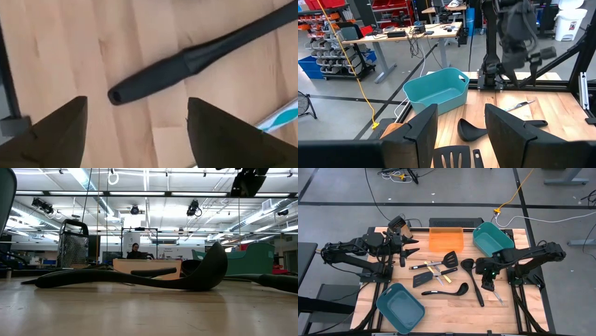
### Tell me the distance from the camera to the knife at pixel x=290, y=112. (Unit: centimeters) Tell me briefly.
I'd say 24.5 cm.

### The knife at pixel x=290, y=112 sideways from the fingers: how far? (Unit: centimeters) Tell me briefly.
15.0 cm right or so.

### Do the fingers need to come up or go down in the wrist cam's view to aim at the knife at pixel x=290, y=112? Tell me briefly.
Go down to aim at the knife at pixel x=290, y=112.

